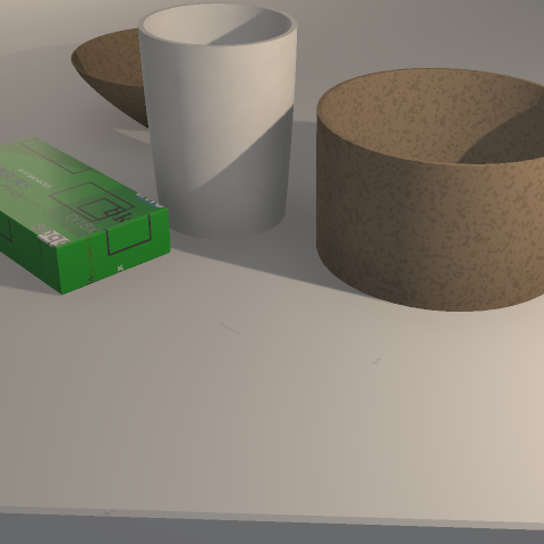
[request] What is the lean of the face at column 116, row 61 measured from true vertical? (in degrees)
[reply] 41
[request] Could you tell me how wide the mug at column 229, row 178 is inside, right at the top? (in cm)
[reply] 8.5
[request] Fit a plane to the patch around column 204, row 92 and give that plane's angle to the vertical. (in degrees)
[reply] 2
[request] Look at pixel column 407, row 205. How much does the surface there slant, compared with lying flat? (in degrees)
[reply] 89
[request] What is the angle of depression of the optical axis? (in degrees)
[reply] 30
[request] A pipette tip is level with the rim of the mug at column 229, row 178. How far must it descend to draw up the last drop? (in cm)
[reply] 11.7
